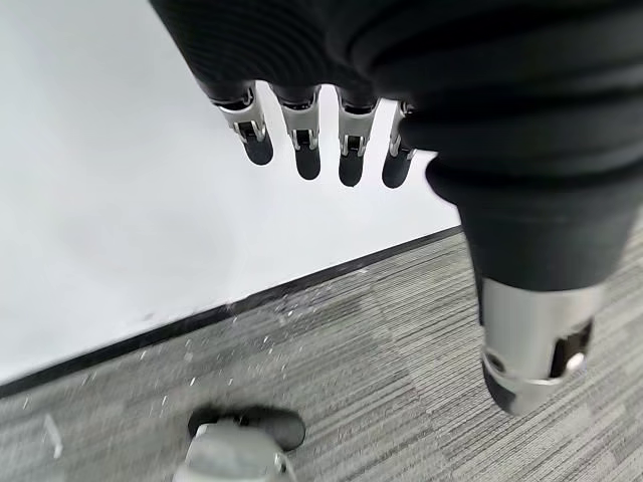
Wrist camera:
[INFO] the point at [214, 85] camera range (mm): 95
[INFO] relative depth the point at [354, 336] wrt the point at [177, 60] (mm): 448
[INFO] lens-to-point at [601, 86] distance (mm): 41
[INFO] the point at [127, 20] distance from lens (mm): 139
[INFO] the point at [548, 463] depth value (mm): 620
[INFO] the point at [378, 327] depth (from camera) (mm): 623
